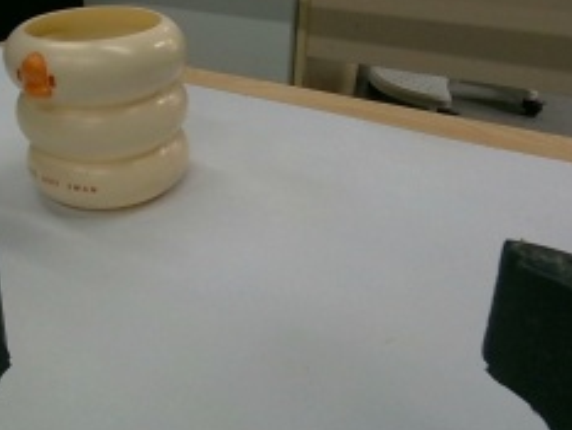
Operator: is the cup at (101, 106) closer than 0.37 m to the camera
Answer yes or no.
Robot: Yes
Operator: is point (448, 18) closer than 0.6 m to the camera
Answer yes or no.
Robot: No
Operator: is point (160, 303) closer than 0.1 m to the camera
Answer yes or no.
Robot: No
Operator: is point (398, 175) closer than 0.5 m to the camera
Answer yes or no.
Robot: Yes
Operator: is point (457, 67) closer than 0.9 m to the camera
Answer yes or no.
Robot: No
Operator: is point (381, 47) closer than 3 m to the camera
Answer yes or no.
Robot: Yes
